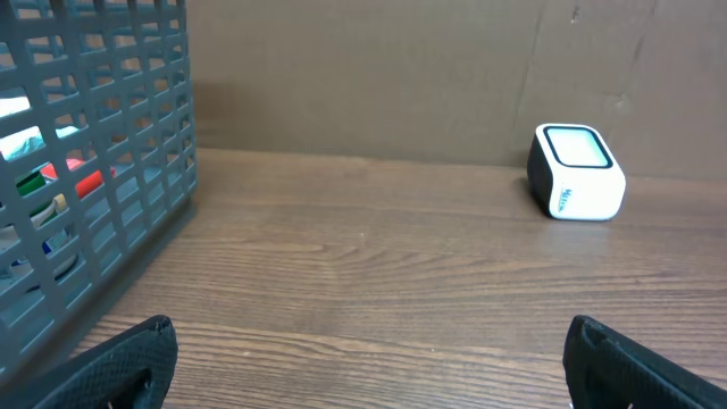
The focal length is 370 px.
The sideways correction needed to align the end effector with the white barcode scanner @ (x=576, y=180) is 25.2 centimetres right.
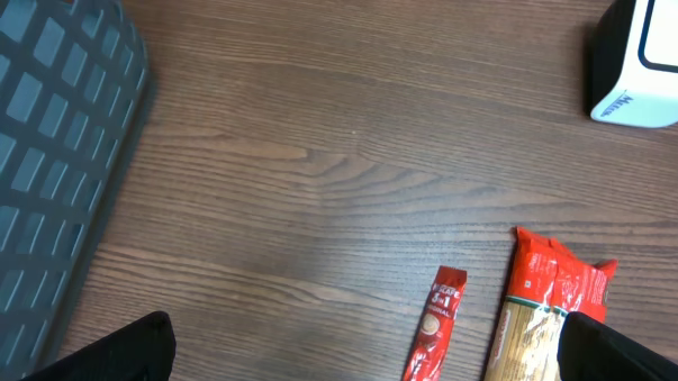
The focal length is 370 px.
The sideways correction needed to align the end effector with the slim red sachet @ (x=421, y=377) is 5.0 centimetres right.
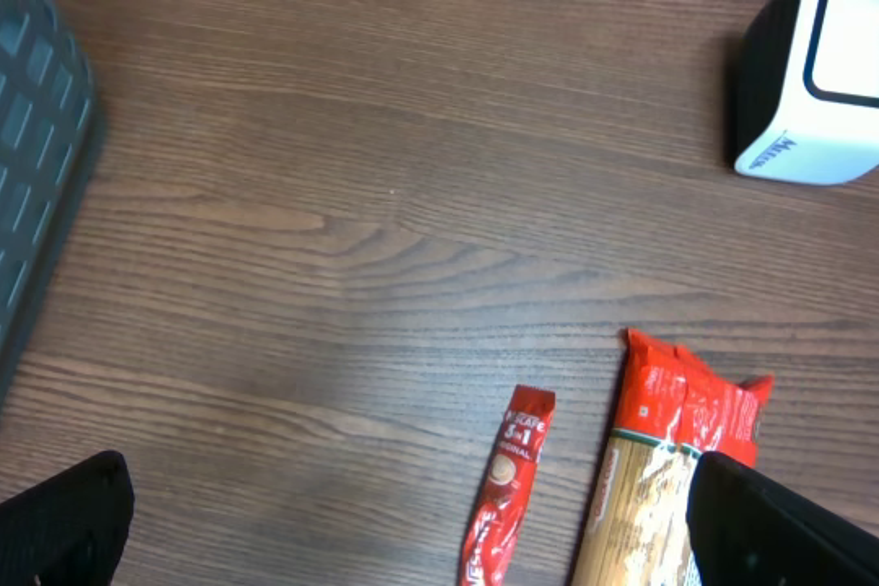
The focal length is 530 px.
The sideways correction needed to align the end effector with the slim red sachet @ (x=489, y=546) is 5.0 centimetres right.
